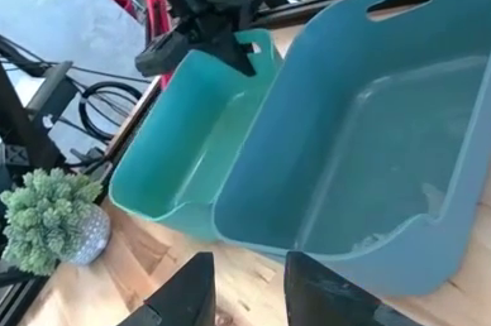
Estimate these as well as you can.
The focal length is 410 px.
> Tell me which way, left or right, the TCP should go for the blue-teal bin seen at [392, 135].
A. left B. right
B. right
> Determine if the end effector, advanced 10 cm along its pointing direction, would still be short of the blue-teal bin seen at [392, 135].
A. Yes B. No
A. Yes
